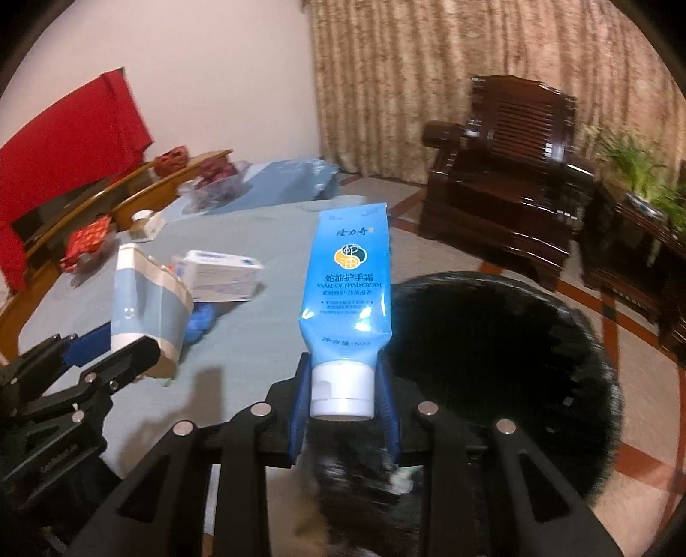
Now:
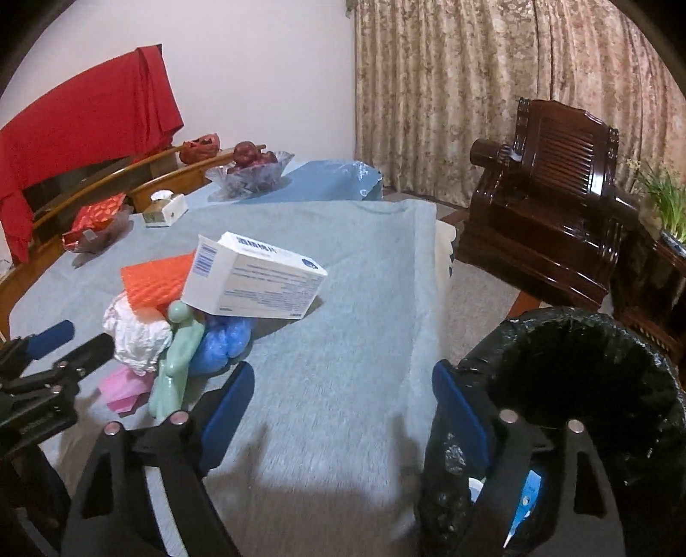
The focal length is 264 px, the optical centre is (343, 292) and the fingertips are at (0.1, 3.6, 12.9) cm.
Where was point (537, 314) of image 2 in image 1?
[430, 277]
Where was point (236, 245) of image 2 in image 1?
[196, 258]
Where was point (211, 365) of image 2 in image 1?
[190, 336]
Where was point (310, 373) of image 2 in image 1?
[252, 334]
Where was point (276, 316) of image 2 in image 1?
[230, 299]
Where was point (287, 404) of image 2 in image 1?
[237, 355]
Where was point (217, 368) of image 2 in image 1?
[194, 338]
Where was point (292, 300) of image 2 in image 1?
[238, 288]
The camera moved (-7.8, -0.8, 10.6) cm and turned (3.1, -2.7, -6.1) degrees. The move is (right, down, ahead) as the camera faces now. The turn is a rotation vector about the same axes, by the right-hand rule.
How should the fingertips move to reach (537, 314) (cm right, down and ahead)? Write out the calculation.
Match in image 1: (430, 277)
Lens distortion: too large to triangulate
Depth by eye ≈ 20.6 cm
Right of the camera ≈ 19.0 cm
Down from the camera ≈ 2.2 cm
From the fingertips = (right, down, depth) − fingertips = (19.0, 2.2, 20.6) − (0.1, 3.6, 12.9) = (18.9, -1.4, 7.7) cm
Between the fingers? no
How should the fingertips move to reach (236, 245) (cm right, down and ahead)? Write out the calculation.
Match in image 1: (196, 258)
Lens distortion: too large to triangulate
Depth by eye ≈ 18.5 cm
Right of the camera ≈ -8.1 cm
Down from the camera ≈ -3.5 cm
From the fingertips = (right, down, depth) − fingertips = (-8.1, -3.5, 18.5) − (0.1, 3.6, 12.9) = (-8.2, -7.1, 5.6) cm
Between the fingers? no
